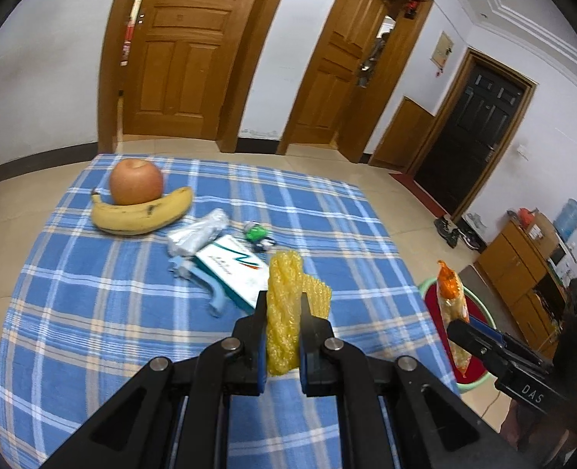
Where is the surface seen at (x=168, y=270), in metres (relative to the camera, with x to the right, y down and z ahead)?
(-0.126, 0.038, 0.225)

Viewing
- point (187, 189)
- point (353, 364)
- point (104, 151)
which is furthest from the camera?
point (104, 151)

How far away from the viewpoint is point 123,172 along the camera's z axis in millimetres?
224

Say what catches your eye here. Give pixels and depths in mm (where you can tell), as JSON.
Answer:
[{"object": "apple", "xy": [136, 181], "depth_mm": 231}, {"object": "blue plaid table", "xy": [96, 330], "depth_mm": 149}, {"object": "banana", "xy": [142, 214], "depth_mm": 226}, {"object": "white-and-teal box", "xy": [233, 270], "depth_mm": 230}, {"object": "clear plastic wrapper", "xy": [198, 235]}, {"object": "yellow foam fruit net", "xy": [283, 314]}]

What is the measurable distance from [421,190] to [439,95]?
1243mm

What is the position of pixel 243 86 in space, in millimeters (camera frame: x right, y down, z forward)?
(-286, -956, 1292)

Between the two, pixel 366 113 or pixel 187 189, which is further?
pixel 366 113

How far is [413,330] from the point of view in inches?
10.56

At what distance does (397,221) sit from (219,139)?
4.909 feet

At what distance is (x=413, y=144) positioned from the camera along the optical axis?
2.473 meters

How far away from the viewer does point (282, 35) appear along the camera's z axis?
110.4 centimetres

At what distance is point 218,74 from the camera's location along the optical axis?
1.332 m

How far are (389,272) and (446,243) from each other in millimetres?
1911

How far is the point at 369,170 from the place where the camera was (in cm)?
233.1

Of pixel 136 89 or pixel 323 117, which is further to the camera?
pixel 323 117

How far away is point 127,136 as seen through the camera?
1.402 m

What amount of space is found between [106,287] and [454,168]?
3.143 m

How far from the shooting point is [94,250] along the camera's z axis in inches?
7.96
